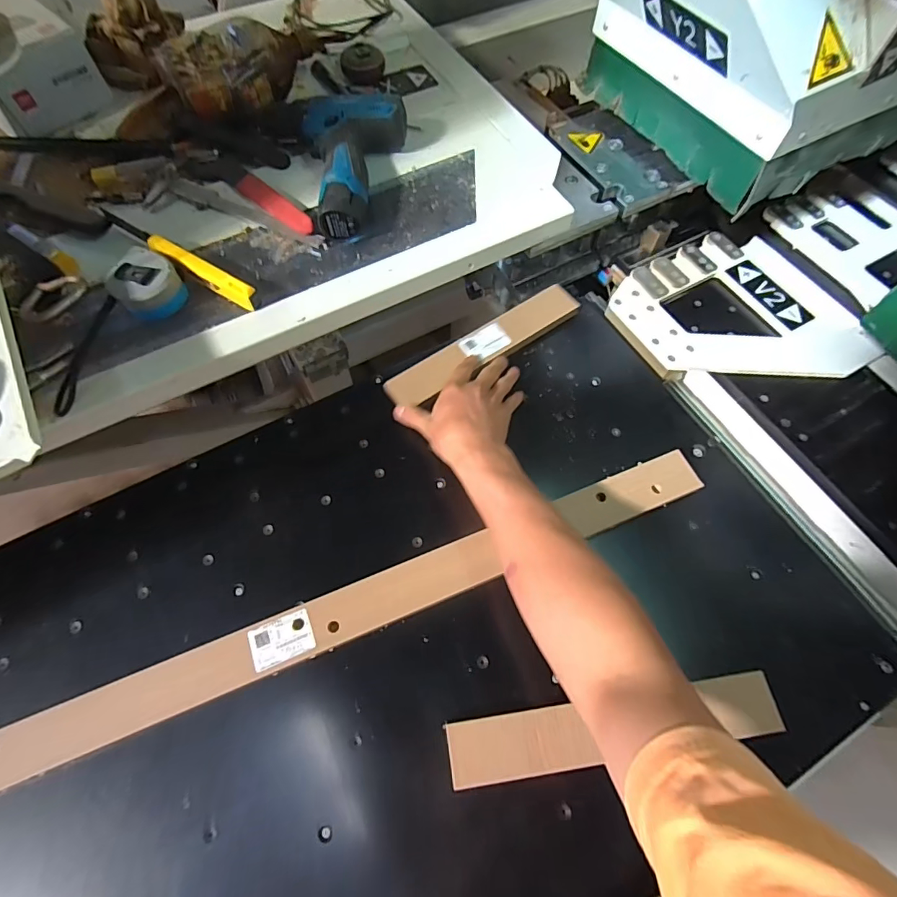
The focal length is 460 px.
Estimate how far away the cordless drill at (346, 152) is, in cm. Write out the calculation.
Edges: (348, 94), (348, 239)
Real size ≈ 17.0 cm
Size in the image = 239 − 94 = 145 px
Distance from the camera = focal length × real size ÷ size in the image = 460 × 17.0 ÷ 145 = 53.9 cm
